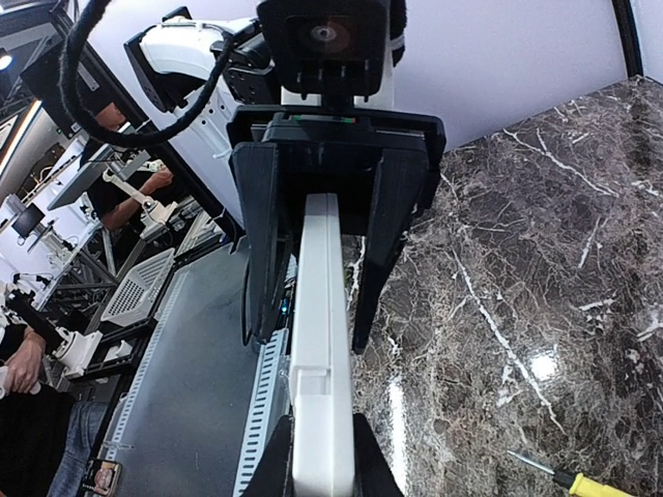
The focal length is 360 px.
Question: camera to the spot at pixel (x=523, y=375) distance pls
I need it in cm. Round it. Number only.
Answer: 29

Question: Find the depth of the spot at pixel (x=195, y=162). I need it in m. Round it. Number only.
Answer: 0.75

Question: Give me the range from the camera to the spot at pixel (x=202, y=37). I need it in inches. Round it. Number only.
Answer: 11

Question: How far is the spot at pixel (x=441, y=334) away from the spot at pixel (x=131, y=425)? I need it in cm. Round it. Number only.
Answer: 59

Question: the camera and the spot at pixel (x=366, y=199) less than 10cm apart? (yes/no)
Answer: no

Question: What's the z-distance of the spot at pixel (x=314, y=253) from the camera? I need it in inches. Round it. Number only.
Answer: 5

